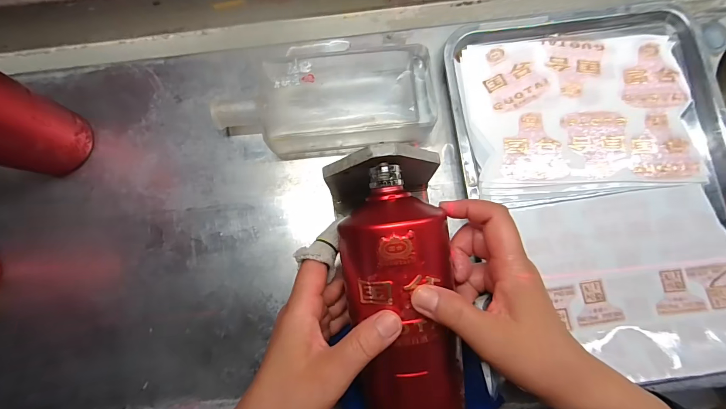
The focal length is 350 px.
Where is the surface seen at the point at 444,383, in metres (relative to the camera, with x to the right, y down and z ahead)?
(0.058, 0.128, 0.248)

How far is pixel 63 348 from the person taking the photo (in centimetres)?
36.0

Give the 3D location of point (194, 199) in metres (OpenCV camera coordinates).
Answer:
(-0.185, -0.006, 0.383)

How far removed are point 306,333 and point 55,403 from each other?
0.31 metres

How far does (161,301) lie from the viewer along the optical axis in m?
0.36

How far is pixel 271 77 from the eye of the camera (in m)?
0.35

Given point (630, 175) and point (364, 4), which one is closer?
point (630, 175)

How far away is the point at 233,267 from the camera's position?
0.36 m

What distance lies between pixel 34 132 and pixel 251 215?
212mm

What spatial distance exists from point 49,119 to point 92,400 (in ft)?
0.92

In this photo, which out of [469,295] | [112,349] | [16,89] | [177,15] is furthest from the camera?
[177,15]

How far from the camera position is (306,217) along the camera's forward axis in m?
0.38

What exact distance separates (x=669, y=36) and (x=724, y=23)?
0.256 ft

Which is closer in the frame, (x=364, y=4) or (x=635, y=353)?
(x=635, y=353)

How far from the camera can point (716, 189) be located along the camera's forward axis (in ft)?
1.23

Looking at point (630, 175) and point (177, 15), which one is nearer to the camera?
point (630, 175)

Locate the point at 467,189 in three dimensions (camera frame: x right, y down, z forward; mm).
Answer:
(109, -16, 361)

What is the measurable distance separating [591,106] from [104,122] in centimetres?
55.2

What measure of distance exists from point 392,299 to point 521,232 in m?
0.21

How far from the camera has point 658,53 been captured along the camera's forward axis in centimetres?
39.5

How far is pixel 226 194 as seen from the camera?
1.251 feet

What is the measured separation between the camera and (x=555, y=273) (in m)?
0.36

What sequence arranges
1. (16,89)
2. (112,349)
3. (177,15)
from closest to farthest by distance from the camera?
(16,89) → (112,349) → (177,15)
